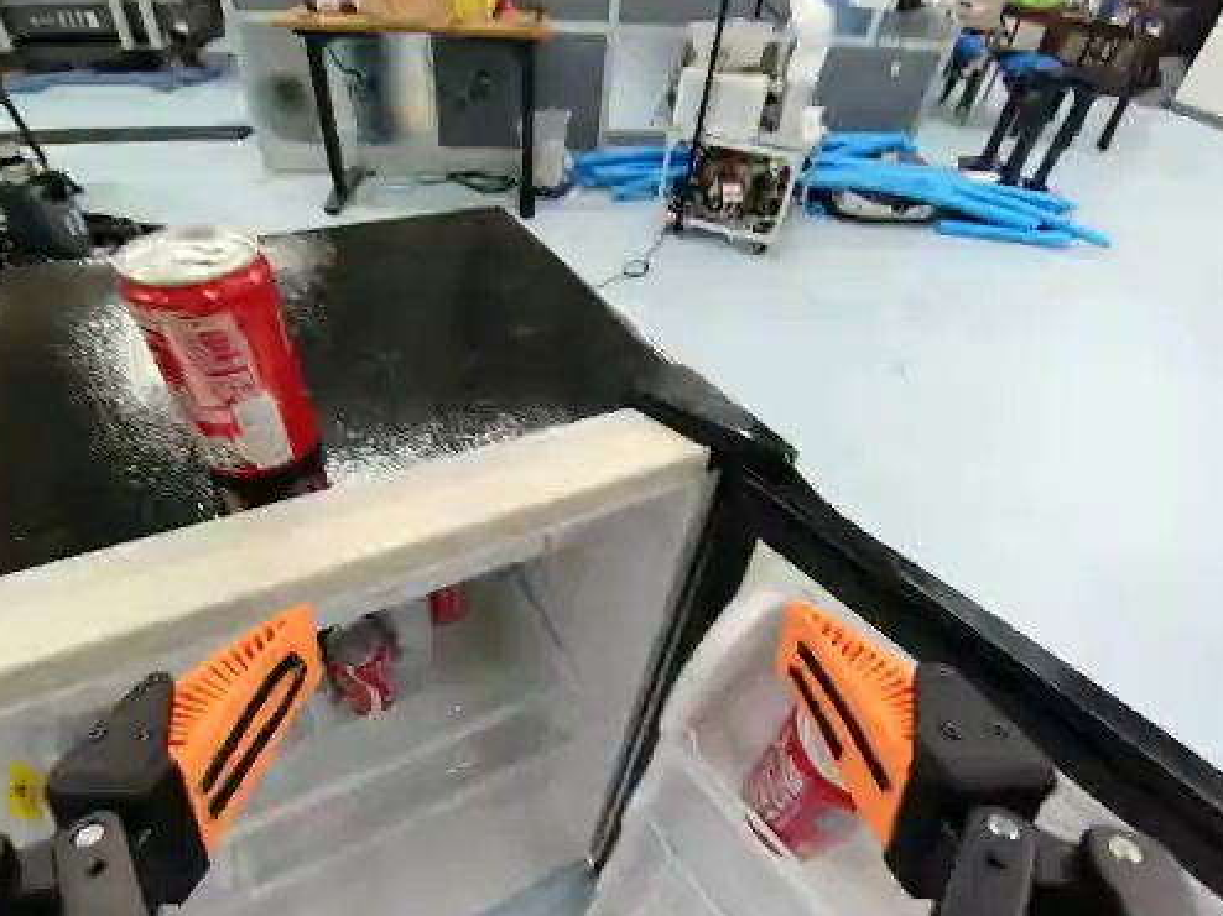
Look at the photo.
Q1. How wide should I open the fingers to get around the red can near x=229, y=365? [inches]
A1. Just about 2.1 in.

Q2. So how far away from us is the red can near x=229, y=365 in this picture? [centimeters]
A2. Somewhere near 25.0 cm.

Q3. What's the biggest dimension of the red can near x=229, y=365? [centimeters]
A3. 11.1 cm or so.

